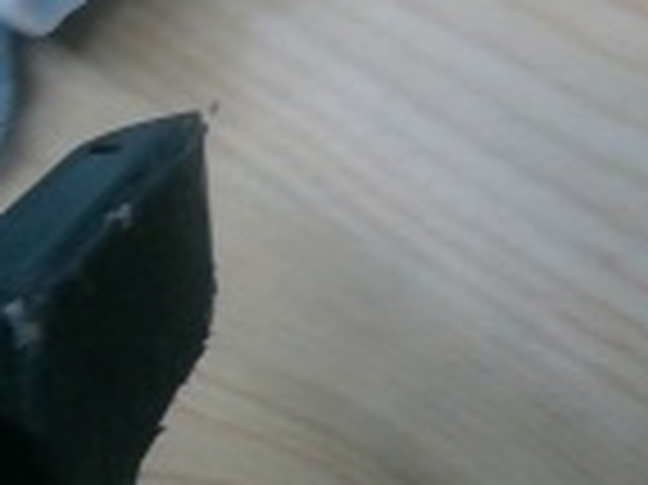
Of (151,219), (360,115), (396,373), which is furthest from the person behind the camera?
(360,115)

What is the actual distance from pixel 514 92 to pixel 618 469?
5.9 cm

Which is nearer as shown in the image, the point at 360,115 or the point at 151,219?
the point at 151,219

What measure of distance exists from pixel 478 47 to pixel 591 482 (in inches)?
2.76

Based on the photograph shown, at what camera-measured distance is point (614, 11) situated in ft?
0.50

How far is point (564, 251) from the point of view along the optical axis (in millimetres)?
134

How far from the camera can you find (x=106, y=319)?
0.258ft

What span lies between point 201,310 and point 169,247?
0.01m

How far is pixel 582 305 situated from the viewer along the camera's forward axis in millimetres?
130

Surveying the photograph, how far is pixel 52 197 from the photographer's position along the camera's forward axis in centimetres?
8.3

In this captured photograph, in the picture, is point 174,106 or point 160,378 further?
point 174,106

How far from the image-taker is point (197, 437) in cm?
13.6

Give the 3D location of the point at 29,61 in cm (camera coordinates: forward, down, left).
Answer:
(17.6, -3.2, 5.0)

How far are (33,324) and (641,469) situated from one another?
0.260 ft

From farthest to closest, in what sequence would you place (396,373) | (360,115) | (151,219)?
(360,115)
(396,373)
(151,219)

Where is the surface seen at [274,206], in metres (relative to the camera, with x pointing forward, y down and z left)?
(0.150, -0.006, 0.007)

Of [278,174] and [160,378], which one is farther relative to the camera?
[278,174]

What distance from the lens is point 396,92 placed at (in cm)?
15.4

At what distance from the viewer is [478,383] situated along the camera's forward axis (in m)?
0.13

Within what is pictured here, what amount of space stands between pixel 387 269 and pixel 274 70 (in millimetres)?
43

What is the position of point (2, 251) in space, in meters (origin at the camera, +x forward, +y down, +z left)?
(0.075, 0.000, 0.022)

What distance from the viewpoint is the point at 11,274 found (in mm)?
72

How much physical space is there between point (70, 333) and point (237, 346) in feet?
0.22
